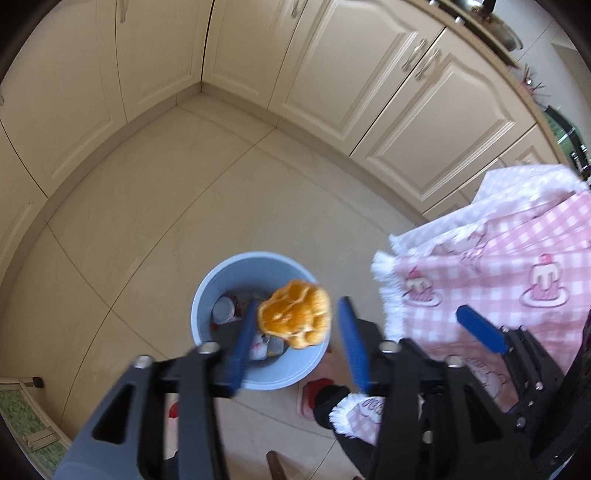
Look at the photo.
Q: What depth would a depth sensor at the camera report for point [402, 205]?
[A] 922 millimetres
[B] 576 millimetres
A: A
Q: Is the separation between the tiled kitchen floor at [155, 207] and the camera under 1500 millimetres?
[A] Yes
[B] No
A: A
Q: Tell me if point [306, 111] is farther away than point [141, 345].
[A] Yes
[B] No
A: A
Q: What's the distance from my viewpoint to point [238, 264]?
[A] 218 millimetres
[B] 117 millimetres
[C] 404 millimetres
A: C
